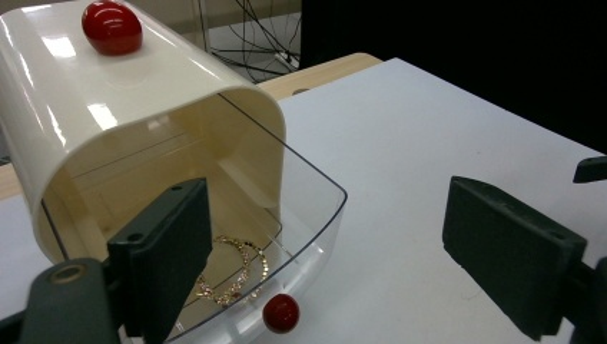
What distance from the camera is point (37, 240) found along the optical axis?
4.70 inches

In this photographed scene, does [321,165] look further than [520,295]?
Yes

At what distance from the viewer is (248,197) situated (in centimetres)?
24.2

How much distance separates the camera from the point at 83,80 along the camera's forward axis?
5.44 inches

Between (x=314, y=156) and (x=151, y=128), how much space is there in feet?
0.704

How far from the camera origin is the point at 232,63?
1914mm

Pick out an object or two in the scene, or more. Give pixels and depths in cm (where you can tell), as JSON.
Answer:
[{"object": "gold chain", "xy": [232, 275]}, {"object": "small red knob", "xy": [281, 313], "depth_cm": 13.8}, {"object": "clear tray", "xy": [315, 194]}]

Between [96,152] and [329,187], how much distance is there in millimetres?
218

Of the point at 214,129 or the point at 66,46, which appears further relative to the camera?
the point at 214,129

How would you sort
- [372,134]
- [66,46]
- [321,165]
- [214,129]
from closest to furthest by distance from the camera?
[66,46]
[214,129]
[321,165]
[372,134]

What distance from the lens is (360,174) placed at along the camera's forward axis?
416 mm

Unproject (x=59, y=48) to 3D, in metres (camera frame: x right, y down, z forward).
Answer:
(-0.126, -0.064, 0.159)

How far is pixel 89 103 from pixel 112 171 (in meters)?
0.176

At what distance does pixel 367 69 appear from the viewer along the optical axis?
636 millimetres

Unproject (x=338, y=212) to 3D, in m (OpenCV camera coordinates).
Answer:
(0.017, 0.020, 0.154)

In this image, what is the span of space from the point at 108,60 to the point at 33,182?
7.0 cm

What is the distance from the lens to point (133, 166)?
11.50 inches

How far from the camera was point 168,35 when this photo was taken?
7.03 inches
